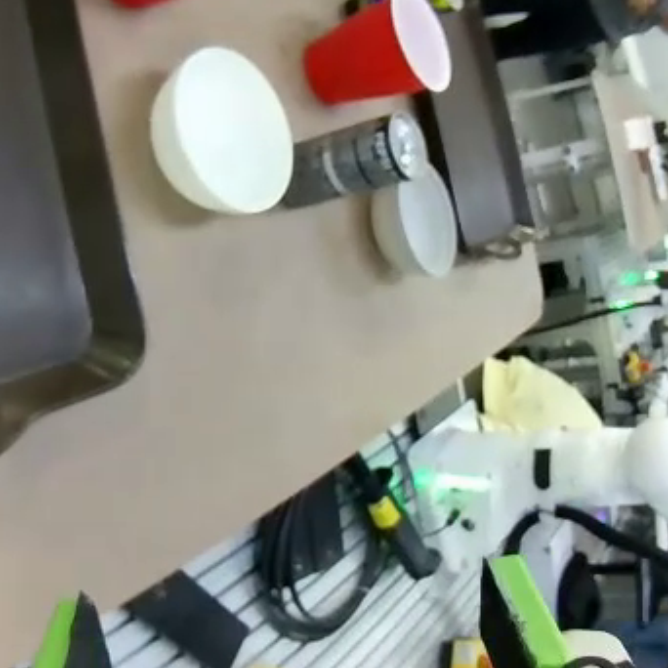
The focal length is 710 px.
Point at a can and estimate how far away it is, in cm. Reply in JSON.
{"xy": [375, 153], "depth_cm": 47.6}
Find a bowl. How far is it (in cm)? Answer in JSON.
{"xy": [219, 131], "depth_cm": 44.1}
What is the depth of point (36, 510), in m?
0.379
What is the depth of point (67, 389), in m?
0.365
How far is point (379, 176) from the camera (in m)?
0.489
